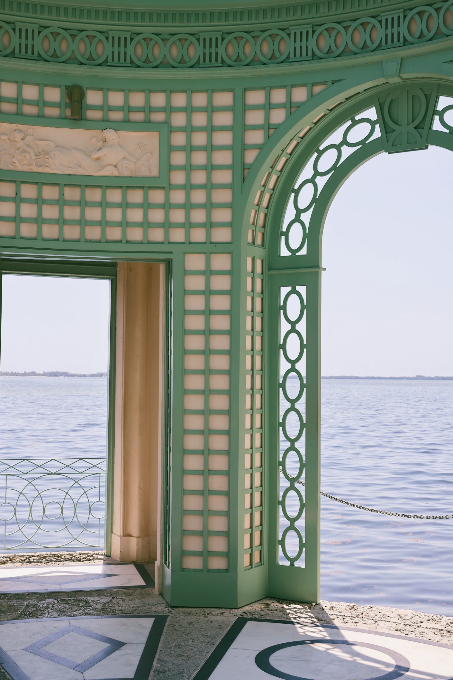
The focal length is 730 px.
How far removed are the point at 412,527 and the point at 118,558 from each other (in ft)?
14.4

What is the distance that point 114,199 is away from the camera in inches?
204

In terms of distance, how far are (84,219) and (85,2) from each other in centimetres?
149

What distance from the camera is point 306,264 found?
5.35m

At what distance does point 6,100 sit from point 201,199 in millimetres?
1512

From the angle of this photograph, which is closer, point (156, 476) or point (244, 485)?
point (244, 485)

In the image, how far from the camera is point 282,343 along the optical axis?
544cm

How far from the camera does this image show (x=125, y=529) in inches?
252

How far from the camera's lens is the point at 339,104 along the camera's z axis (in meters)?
5.13

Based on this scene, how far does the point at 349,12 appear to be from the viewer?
4871 mm

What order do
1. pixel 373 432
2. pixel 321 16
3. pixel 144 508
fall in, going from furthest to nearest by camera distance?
pixel 373 432, pixel 144 508, pixel 321 16

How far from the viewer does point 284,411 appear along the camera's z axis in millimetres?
5407

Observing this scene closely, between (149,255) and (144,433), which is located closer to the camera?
(149,255)

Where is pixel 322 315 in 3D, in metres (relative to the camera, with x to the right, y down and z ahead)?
(5.09, -1.28, 38.43)

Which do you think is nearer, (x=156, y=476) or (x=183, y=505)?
(x=183, y=505)

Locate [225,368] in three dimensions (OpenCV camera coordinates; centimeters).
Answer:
(-1, 20, 522)

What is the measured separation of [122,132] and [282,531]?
3214mm

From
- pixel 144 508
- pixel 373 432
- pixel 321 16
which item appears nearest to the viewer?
pixel 321 16

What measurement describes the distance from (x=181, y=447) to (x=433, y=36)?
3.20 metres

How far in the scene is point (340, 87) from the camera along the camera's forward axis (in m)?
4.94

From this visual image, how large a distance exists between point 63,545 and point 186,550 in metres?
1.98

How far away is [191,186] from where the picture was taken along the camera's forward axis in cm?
523

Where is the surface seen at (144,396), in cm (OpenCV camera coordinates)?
(-74, 50, 650)
